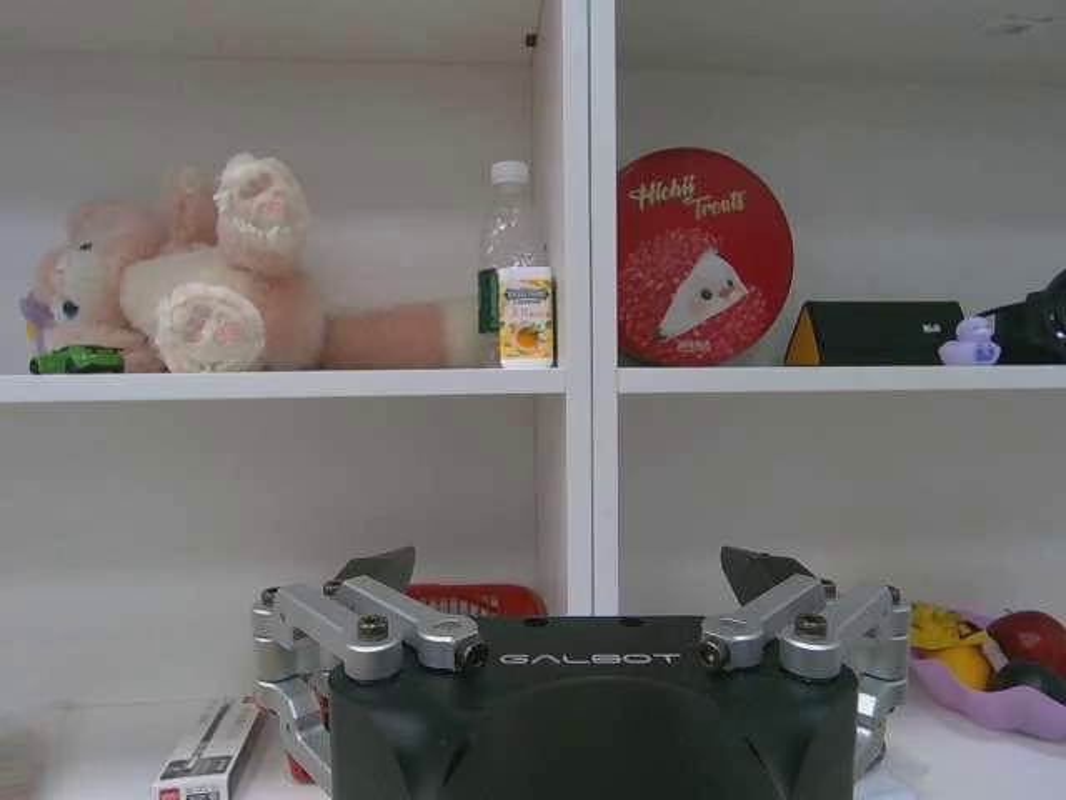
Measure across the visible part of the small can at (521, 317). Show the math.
Physical size: about 4.0 cm
Opposite edges: (501, 318), (552, 316)
Size in the image = sqrt((552 - 501)^2 + (318 - 316)^2) = 51 px
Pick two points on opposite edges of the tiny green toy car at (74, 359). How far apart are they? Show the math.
Physical size: about 7.6 cm
Opposite edges: (30, 360), (122, 358)
Size in the image = sqrt((122 - 30)^2 + (360 - 358)^2) = 92 px
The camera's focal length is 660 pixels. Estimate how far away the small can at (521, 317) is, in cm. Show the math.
Depth = focal length * physical size / size in the image = 660 * 4.0 / 51 = 51.8 cm
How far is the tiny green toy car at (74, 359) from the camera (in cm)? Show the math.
Depth = focal length * physical size / size in the image = 660 * 7.6 / 92 = 54.5 cm
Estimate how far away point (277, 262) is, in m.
0.53
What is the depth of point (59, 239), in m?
0.65
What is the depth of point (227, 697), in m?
0.69
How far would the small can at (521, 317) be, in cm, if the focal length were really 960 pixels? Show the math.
Depth = focal length * physical size / size in the image = 960 * 4.0 / 51 = 75.3 cm
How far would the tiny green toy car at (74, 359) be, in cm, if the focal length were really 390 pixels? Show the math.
Depth = focal length * physical size / size in the image = 390 * 7.6 / 92 = 32.2 cm
